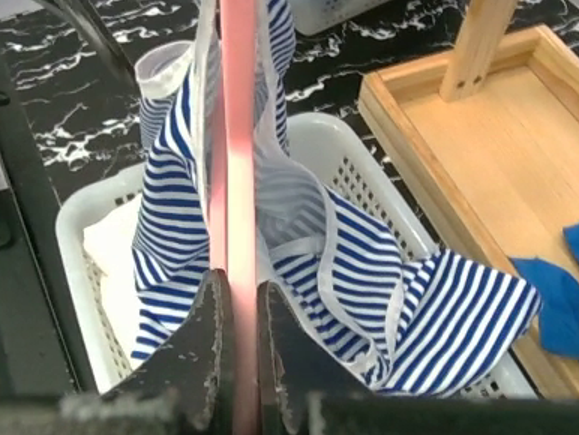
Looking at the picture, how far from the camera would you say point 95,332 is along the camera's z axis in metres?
0.411

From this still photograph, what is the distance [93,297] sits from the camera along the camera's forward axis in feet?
1.411

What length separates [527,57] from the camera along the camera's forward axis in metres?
0.703

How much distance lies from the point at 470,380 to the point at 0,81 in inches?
23.96

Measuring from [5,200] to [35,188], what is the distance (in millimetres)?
33

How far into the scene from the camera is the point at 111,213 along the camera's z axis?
471mm

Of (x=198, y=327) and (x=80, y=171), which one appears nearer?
(x=198, y=327)

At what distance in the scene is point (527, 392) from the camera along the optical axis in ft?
1.348

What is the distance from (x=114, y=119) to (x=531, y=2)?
567 mm

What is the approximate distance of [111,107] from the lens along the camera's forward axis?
66.3 cm

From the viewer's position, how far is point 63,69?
0.693 meters

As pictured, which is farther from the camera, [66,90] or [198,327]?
[66,90]

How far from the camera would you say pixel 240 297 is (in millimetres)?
131

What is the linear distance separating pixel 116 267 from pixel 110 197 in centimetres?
7.7

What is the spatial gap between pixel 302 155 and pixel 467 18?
22.9 cm

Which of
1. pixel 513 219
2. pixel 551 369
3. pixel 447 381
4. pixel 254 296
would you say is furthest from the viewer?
pixel 513 219

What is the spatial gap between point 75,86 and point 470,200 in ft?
1.517

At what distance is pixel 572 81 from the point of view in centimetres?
66.5

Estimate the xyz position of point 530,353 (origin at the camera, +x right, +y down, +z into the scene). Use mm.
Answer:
(201, 114, 503)

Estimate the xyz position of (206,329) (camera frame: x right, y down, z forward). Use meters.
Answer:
(-0.015, 0.020, 0.106)

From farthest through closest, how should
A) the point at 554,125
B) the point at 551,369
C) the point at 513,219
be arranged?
the point at 554,125, the point at 513,219, the point at 551,369

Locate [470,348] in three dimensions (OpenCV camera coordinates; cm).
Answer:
(12.2, 8.9, 40.4)
